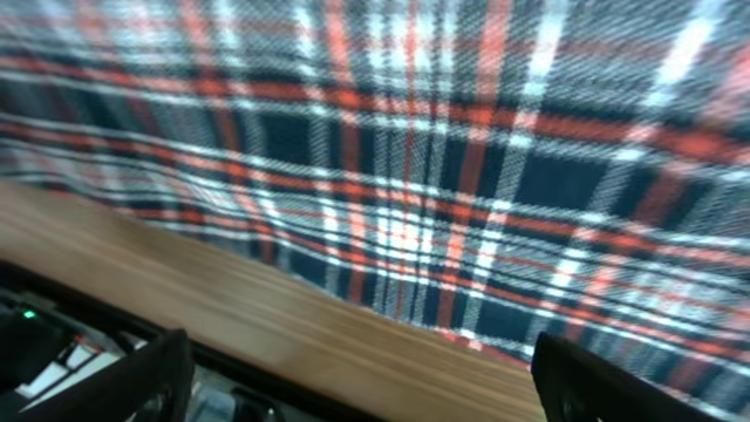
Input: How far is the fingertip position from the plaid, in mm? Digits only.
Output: 59
